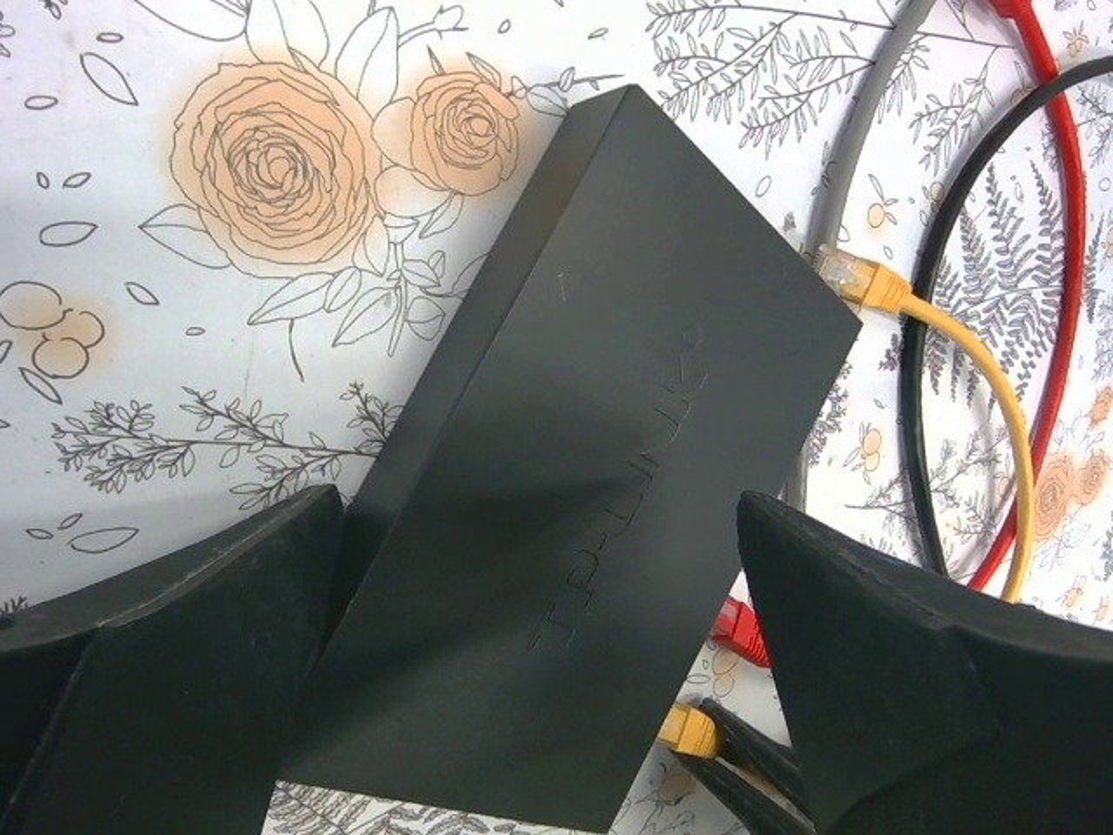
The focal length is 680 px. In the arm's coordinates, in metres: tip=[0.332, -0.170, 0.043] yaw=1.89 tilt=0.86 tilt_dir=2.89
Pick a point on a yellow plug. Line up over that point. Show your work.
Yellow plug: at (689, 731)
Spot straight below the gripper: (535, 505)
Gap right in the image: about 0.061 m
Gap up in the image: about -0.083 m
Image right, in the arm's axes = (cos(yaw), sin(yaw)) = (cos(1.89), sin(1.89)) = (-0.314, 0.949)
Image up, in the arm's axes = (-sin(yaw), cos(yaw)) = (-0.949, -0.314)
Move = gap right * image right + gap up * image up = 0.061 * (-0.314, 0.949) + (-0.083) * (-0.949, -0.314) = (0.060, 0.084) m
New position = tip + move = (0.332, -0.170) + (0.060, 0.084) = (0.392, -0.086) m
Length of the move = sqrt(0.060^2 + 0.084^2) = 0.103 m
Lined up to begin with (within 0.02 m)? 0.103 >= 0.02, so no
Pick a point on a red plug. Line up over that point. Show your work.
Red plug: at (736, 630)
Spot straight below the gripper: (535, 505)
Gap right in the image: about 0.079 m
Gap up in the image: about -0.057 m
Image right, in the arm's axes = (cos(yaw), sin(yaw)) = (cos(1.89), sin(1.89)) = (-0.314, 0.949)
Image up, in the arm's axes = (-sin(yaw), cos(yaw)) = (-0.949, -0.314)
Move = gap right * image right + gap up * image up = 0.079 * (-0.314, 0.949) + (-0.057) * (-0.949, -0.314) = (0.029, 0.093) m
New position = tip + move = (0.332, -0.170) + (0.029, 0.093) = (0.361, -0.077) m
Length of the move = sqrt(0.029^2 + 0.093^2) = 0.097 m
Lined up to begin with (within 0.02 m)? 0.097 >= 0.02, so no
